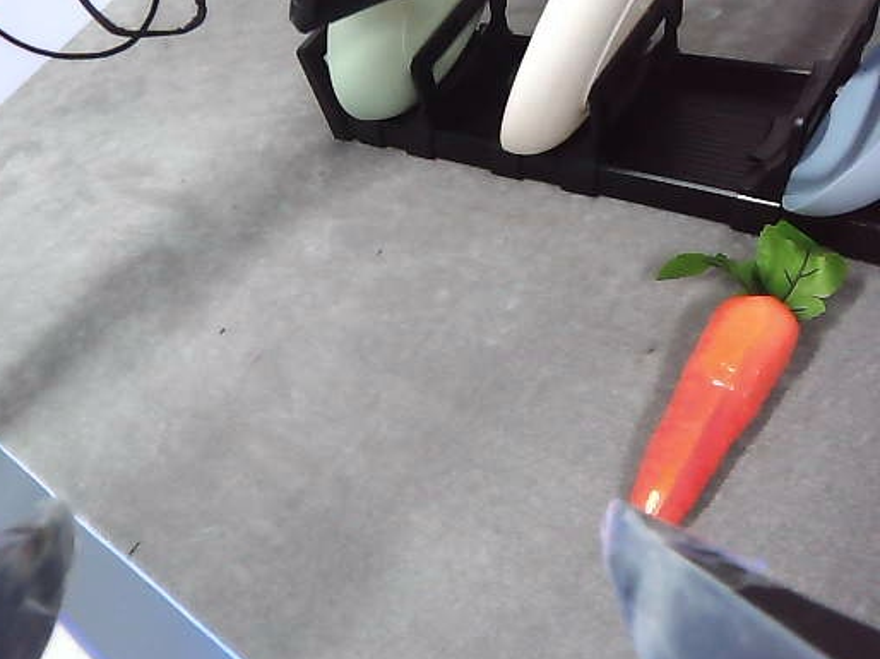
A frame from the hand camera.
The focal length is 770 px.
<question>Down or up in the picture: which way must the carrot at (x=718, y=385) go to end up at the rack at (x=641, y=137)?</question>
<answer>up</answer>
<question>In which horizontal direction in the image must the carrot at (x=718, y=385) be moved to line up with the gripper?</question>
<answer>left</answer>
<question>The rack at (x=641, y=137) right of hand?</question>
<answer>yes</answer>
